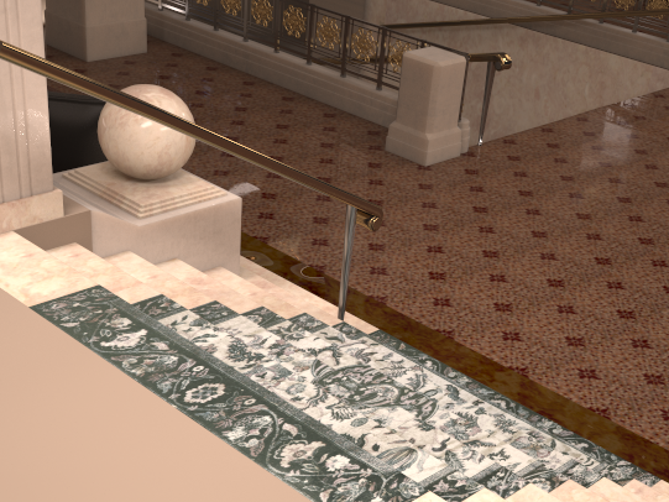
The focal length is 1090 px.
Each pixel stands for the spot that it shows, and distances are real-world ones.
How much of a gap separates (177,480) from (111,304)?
1.20 m

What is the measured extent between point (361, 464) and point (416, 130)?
18.8ft

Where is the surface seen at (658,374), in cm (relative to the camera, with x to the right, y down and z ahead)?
(185, 70, 616)

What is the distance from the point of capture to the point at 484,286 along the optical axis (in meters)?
7.02

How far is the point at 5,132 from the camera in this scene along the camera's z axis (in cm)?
478

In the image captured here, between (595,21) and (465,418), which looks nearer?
(465,418)

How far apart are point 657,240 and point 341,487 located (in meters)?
5.17

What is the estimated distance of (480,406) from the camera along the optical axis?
5.14m

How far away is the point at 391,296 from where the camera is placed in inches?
267

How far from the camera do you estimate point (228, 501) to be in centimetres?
328

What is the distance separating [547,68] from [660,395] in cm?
808

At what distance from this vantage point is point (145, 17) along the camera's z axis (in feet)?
36.4

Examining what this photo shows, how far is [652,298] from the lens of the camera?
7.05 m

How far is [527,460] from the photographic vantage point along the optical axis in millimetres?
4270

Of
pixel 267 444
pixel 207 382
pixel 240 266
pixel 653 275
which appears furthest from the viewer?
pixel 653 275

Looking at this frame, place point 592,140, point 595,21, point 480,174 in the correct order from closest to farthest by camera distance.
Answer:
1. point 480,174
2. point 592,140
3. point 595,21

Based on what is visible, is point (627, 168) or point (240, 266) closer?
point (240, 266)

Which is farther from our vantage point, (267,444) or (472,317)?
(472,317)

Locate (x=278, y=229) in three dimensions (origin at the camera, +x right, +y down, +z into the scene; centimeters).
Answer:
(-38, -14, 758)

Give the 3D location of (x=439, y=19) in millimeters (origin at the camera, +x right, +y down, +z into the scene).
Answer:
(1343, -2915, 14428)

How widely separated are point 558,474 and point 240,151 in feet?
6.40

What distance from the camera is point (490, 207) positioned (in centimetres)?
826

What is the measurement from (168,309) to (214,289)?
761 millimetres
